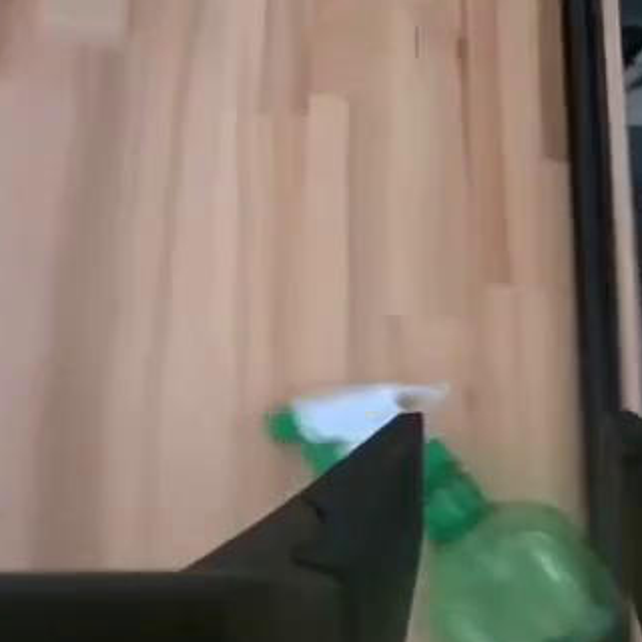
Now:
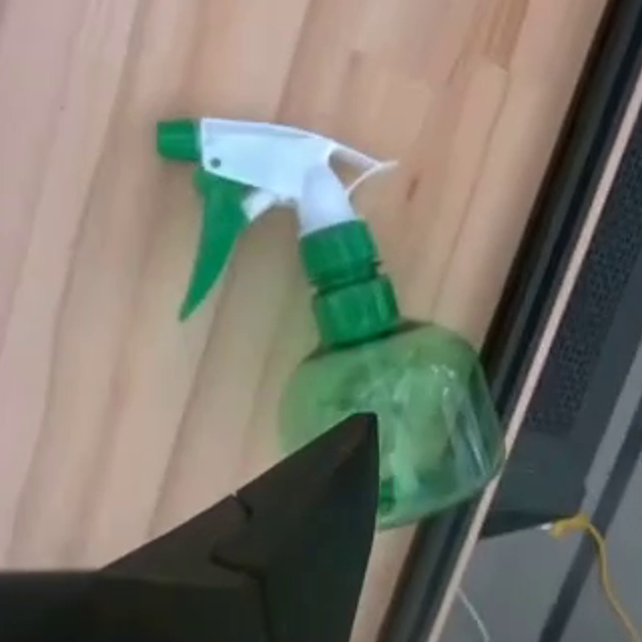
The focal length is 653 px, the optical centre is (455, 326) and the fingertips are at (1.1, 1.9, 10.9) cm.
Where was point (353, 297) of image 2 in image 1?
[442, 498]
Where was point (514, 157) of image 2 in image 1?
[544, 345]
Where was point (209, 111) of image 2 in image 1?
[299, 396]
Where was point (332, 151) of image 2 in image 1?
[395, 394]
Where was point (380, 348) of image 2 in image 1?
[476, 531]
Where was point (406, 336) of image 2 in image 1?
[495, 516]
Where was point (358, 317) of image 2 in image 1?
[452, 513]
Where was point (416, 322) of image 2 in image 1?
[500, 503]
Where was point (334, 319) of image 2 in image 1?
[434, 521]
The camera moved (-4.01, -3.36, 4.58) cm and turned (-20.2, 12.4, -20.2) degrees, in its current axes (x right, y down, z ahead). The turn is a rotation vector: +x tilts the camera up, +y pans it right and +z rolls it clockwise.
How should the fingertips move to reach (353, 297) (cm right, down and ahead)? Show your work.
In image 1: (442, 498)
Lens distortion: small
Without the rotation = (442, 498) rotated by (20.2, -12.4, 20.2) degrees = (282, 229)
Disparity in x = 282 - 353 = -71 px
Pixels from centre = 282 - 455 = -173 px
Depth = (focal length * move right - pixels from centre * move ahead) / disparity = (653 * (-4.01) - (-173) * 4.58) / (-71) = (-2618.53 - (-792.34)) / (-71) = -1826.19 / (-71) = 25.7 cm
Right of the camera = (x - centre x) * depth / focal length = (353 - 455) * 25.7 / 653 = -4.0 cm
Down from the camera = (y - centre y) * depth / focal length = (297 - 326) * 25.7 / 653 = -1.1 cm
From the fingertips = (right, down, depth) - fingertips = (-4.0, -1.1, 25.7) - (1.1, 1.9, 10.9) = (-5.1, -3.0, 14.8) cm
Between the fingers? no
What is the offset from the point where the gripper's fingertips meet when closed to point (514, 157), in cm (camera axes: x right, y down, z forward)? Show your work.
In image 1: (544, 345)
Lens distortion: small
Without the rotation = (544, 345) rotated by (20.2, -12.4, 20.2) degrees = (434, 118)
Disparity in x = 434 - 514 = -80 px
Pixels from centre = 434 - 455 = -21 px
Depth = (focal length * move right - pixels from centre * move ahead) / disparity = (653 * (-4.01) - (-21) * 4.58) / (-80) = (-2618.53 - (-96.18)) / (-80) = -2522.35 / (-80) = 31.5 cm
Right of the camera = (x - centre x) * depth / focal length = (514 - 455) * 31.5 / 653 = 2.8 cm
Down from the camera = (y - centre y) * depth / focal length = (157 - 326) * 31.5 / 653 = -8.2 cm
From the fingertips = (right, down, depth) - fingertips = (2.8, -8.2, 31.5) - (1.1, 1.9, 10.9) = (1.7, -10.1, 20.6) cm
Between the fingers? no
